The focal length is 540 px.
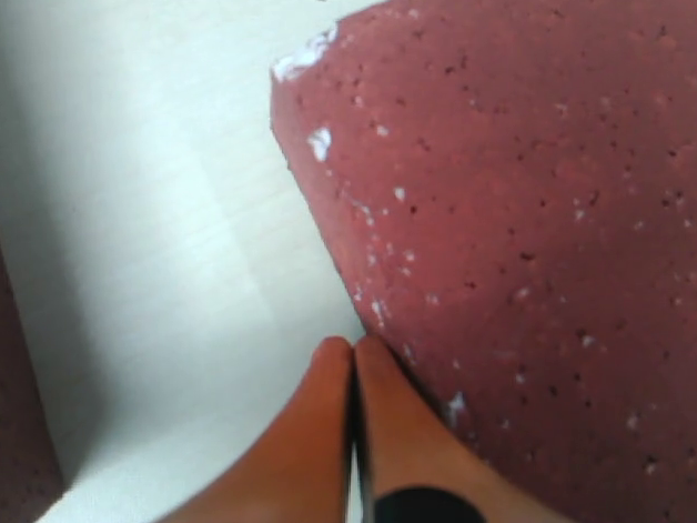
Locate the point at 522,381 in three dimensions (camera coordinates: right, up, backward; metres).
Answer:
(0.030, -0.021, -0.096)

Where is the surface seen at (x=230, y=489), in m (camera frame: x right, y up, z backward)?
(-0.014, -0.027, -0.066)

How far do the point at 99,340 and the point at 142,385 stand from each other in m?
0.015

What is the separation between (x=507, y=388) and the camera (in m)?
0.096

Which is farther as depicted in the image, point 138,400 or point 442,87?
point 138,400

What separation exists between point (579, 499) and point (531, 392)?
20 millimetres

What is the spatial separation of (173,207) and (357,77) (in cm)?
6.4

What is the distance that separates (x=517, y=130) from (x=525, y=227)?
18 mm

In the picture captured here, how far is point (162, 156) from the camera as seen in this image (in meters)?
0.138

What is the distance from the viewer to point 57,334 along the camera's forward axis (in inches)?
5.24

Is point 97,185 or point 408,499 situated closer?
point 408,499

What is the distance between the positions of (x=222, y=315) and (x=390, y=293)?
56mm

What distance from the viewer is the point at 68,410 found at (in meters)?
0.133

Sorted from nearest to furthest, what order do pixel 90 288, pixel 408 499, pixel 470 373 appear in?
pixel 408 499 < pixel 470 373 < pixel 90 288

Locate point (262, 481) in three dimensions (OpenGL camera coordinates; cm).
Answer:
(-1.0, -2.7, -6.8)

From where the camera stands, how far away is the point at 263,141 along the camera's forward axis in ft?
0.461

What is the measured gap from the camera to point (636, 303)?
100mm

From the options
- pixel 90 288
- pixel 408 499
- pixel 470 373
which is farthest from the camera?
pixel 90 288

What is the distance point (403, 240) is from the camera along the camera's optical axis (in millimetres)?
97

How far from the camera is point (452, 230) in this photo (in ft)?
0.317

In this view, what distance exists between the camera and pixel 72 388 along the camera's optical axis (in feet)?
0.438
